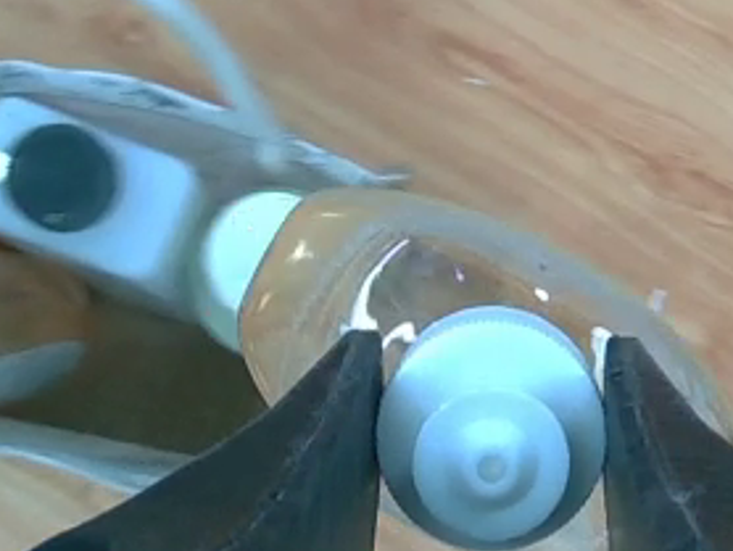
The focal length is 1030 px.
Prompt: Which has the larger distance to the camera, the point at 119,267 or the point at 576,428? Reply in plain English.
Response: The point at 119,267 lies farther out.

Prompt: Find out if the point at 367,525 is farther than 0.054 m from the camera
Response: Yes

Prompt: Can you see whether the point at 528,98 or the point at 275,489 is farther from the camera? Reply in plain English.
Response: The point at 528,98, by depth.

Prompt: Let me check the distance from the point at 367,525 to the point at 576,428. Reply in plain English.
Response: They're about 0.028 m apart.

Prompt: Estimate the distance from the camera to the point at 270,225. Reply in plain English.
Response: The camera is 0.376 m from the point at 270,225.

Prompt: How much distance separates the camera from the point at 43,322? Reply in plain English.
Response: Its depth is about 0.432 m.

